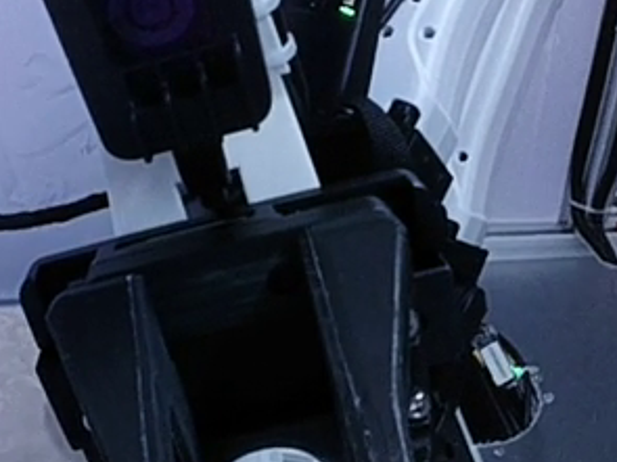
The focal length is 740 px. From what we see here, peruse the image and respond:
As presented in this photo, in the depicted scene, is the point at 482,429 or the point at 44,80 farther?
the point at 44,80

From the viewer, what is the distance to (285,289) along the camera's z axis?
155mm

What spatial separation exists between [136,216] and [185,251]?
0.093ft

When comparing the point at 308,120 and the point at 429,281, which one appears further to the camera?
the point at 308,120

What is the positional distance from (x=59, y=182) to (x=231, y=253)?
0.489 m

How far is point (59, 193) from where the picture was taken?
599 millimetres

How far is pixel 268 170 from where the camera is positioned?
0.175 meters

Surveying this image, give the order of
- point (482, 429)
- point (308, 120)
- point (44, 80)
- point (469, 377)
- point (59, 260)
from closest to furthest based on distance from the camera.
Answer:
1. point (59, 260)
2. point (308, 120)
3. point (482, 429)
4. point (469, 377)
5. point (44, 80)

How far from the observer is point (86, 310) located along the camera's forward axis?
0.141m

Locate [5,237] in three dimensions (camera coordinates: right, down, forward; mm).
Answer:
(-268, 3, 618)

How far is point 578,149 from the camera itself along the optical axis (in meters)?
0.663

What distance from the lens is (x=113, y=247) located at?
169 mm

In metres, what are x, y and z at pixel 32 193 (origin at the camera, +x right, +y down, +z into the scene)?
(-0.236, -0.034, 0.603)

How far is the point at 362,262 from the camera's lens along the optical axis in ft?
0.452

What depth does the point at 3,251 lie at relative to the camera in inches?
24.66

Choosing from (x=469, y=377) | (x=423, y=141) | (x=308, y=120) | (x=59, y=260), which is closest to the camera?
(x=59, y=260)

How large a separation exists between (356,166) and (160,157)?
0.296 ft

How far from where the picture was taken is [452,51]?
0.999ft

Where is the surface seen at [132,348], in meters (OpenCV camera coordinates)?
(-0.032, 0.021, 0.131)

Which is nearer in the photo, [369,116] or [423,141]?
[369,116]

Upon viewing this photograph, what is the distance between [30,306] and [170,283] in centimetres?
3.8

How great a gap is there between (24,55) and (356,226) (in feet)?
1.558

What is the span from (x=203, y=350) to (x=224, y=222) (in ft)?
0.098
